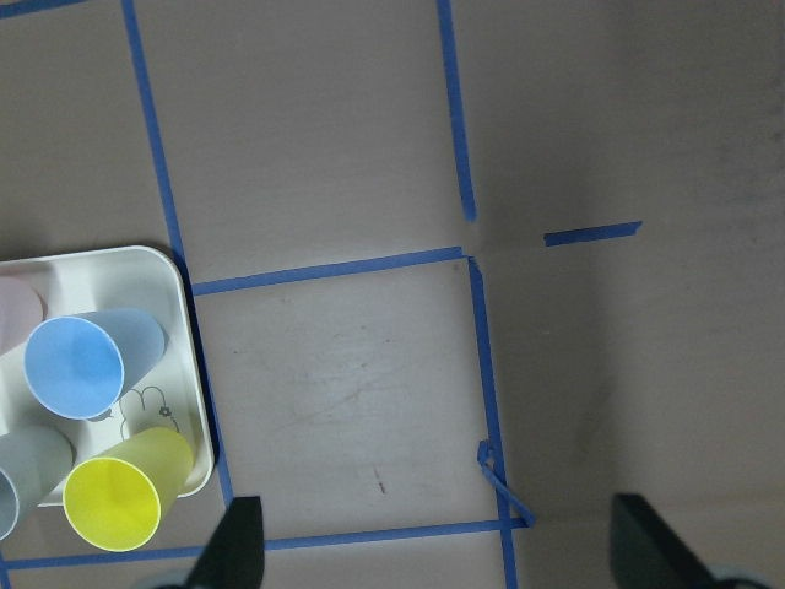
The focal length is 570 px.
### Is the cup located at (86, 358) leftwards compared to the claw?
Yes

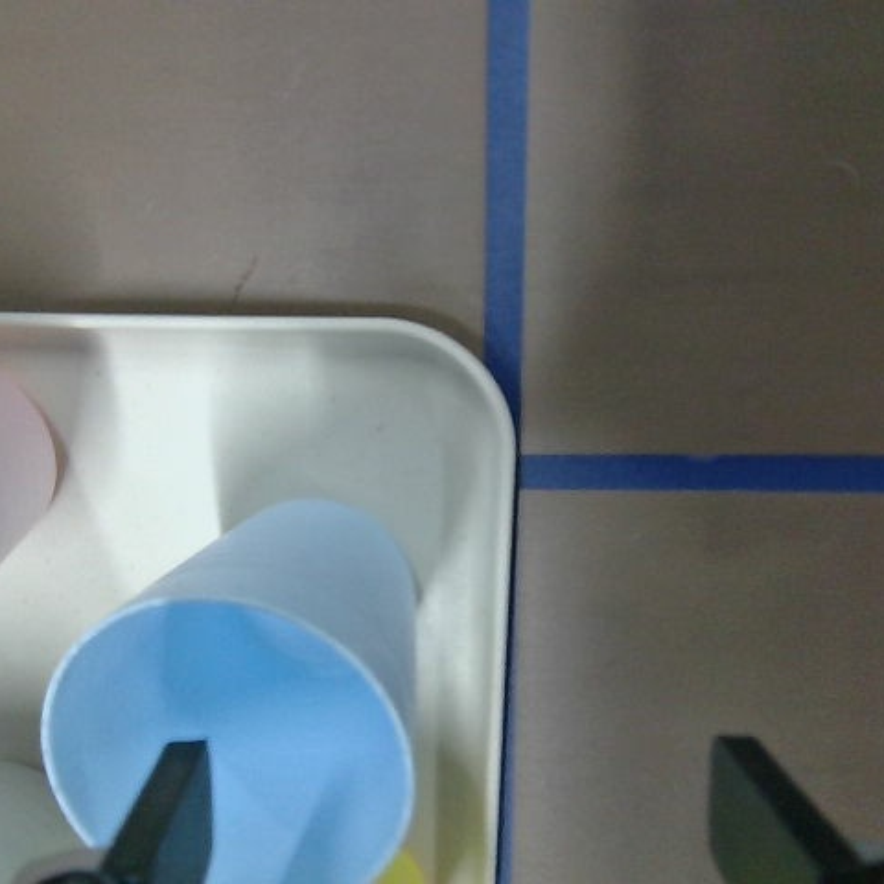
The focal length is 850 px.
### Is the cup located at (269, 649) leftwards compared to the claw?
Yes

